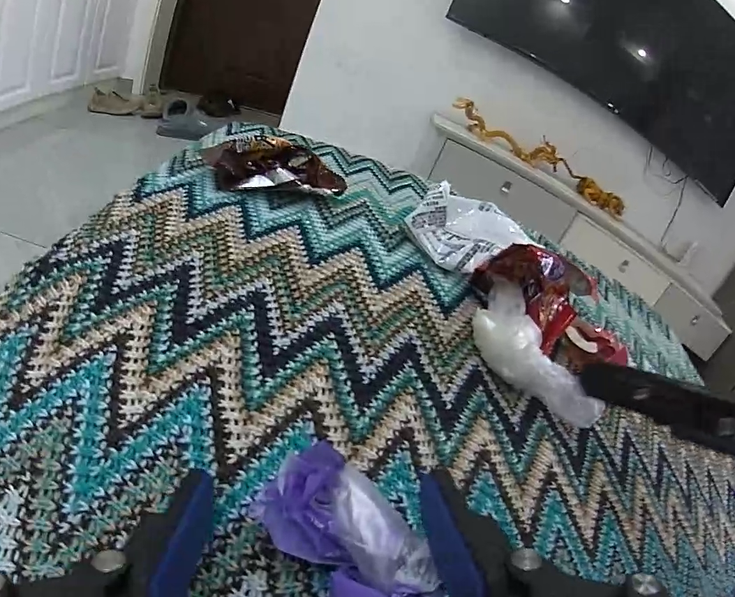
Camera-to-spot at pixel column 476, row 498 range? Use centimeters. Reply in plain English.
I'd estimate 15.4 centimeters.
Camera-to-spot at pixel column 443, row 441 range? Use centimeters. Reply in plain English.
I'd estimate 17.3 centimeters.
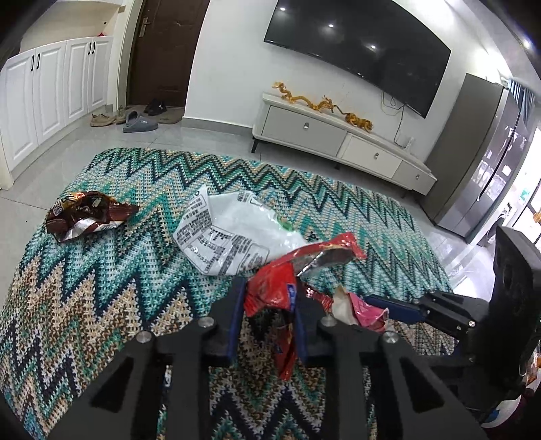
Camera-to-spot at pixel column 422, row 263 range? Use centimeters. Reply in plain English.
I'd estimate 25.5 centimeters.
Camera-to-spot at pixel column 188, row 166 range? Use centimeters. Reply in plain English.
I'd estimate 25.9 centimeters.
